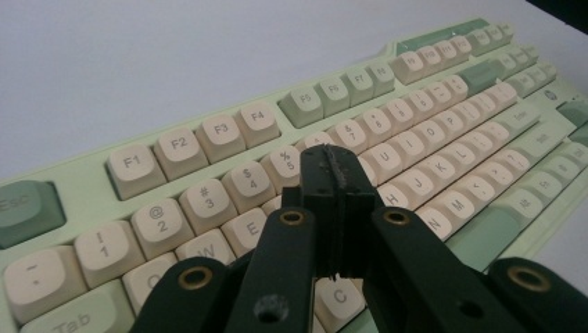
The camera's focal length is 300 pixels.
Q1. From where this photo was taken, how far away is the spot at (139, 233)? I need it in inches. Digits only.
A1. 4.1

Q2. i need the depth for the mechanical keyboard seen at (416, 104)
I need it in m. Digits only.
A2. 0.172

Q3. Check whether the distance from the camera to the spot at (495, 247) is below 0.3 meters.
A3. Yes

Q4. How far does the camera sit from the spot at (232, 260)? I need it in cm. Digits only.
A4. 10.9

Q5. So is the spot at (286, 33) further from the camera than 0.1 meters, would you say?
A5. Yes

